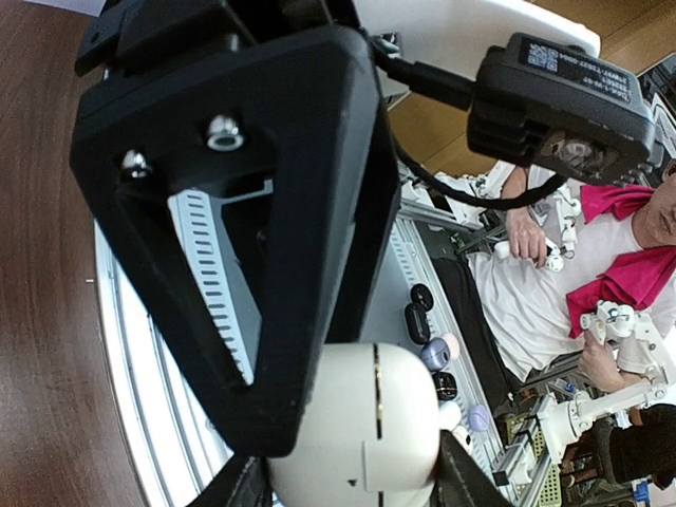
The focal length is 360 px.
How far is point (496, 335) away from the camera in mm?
798

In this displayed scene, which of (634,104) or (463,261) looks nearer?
(634,104)

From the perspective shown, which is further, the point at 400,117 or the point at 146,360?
the point at 400,117

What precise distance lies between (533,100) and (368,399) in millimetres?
77

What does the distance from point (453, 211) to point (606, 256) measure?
0.395 meters

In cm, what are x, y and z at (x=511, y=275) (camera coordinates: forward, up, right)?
(81.3, -2.6, 40.5)

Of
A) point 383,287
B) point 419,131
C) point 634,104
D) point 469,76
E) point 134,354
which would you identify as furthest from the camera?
point 419,131

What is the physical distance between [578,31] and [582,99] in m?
0.020

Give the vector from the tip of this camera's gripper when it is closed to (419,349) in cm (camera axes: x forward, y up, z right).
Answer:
(42.5, -7.4, 10.8)

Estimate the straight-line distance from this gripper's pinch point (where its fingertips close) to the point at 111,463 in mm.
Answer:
214

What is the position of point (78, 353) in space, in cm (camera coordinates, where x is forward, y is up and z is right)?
(20.8, -6.6, -20.0)

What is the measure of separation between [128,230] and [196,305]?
0.021 m

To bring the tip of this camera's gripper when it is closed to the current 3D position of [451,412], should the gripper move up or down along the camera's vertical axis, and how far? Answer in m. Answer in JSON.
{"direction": "down", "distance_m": 0.157}

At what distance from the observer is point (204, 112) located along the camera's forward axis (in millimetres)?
51

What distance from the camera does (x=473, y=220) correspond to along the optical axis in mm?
883

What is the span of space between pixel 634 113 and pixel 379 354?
85 millimetres

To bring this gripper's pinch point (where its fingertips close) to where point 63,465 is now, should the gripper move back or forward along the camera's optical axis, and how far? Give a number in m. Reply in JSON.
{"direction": "forward", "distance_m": 0.069}

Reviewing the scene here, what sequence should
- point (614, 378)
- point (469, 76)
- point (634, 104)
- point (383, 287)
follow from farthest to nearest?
point (614, 378) → point (383, 287) → point (469, 76) → point (634, 104)

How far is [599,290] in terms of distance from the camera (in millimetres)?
668

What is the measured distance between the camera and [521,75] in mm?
67

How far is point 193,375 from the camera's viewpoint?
0.066m

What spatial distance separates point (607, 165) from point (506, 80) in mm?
40

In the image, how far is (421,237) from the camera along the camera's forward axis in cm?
72.6

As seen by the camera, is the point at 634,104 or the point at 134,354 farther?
the point at 134,354

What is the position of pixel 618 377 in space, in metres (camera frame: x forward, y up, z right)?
(0.671, -0.279, 0.668)

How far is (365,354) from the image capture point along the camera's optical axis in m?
0.080

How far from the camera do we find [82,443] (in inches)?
7.09
